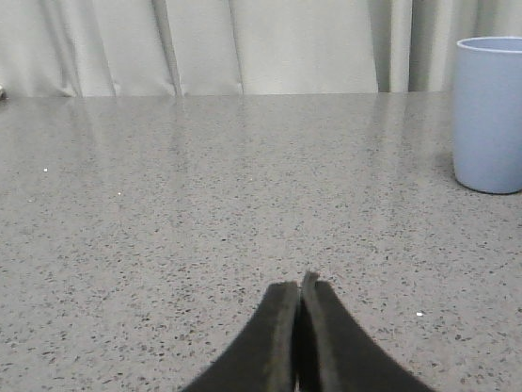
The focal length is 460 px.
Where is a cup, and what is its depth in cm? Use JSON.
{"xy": [509, 79], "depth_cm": 30.3}
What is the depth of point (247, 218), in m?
0.323
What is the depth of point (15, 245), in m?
0.295
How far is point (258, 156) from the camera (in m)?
0.436
